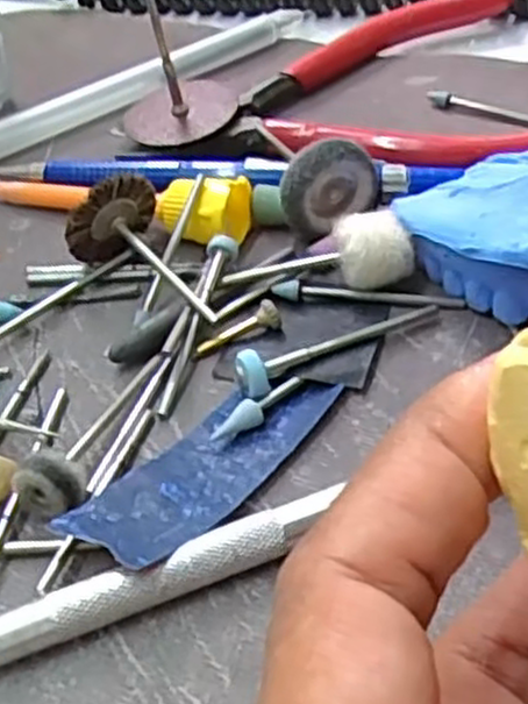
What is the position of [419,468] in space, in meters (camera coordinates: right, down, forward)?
(0.018, 0.013, 0.102)

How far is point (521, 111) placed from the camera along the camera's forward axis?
0.249 metres

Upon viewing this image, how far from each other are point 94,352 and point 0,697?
0.076 metres

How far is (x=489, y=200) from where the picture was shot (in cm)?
19.1

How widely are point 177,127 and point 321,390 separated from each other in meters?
0.099

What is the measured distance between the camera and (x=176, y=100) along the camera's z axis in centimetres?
24.4

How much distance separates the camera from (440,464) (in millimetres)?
103

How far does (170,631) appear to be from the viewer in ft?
0.494

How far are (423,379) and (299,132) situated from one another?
87mm

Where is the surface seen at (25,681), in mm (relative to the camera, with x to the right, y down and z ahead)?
(-39, 53, 146)

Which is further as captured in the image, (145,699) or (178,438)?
(178,438)

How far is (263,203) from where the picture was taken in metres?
0.220

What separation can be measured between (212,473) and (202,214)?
6.7 cm

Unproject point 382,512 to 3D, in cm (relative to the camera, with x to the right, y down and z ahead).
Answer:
(1.3, 1.8, 10.0)

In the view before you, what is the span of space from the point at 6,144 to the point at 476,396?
0.615 feet

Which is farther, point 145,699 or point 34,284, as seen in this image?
point 34,284

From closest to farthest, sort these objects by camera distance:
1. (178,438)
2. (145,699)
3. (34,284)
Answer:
(145,699) → (178,438) → (34,284)

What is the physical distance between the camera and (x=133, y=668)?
0.480 feet

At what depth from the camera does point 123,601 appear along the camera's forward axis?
148mm

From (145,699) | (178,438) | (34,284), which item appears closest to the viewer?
(145,699)

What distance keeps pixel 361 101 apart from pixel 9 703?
0.619 ft

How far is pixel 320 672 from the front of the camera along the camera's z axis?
90mm
